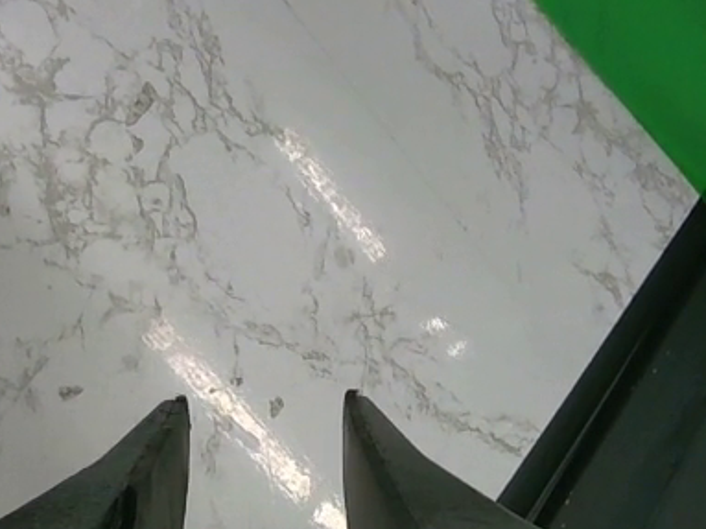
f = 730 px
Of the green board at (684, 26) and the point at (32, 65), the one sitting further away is the green board at (684, 26).
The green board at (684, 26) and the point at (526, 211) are 9.7 inches apart.
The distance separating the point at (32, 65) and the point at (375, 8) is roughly 8.3 inches.
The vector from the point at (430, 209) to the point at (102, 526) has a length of 15.0 inches.
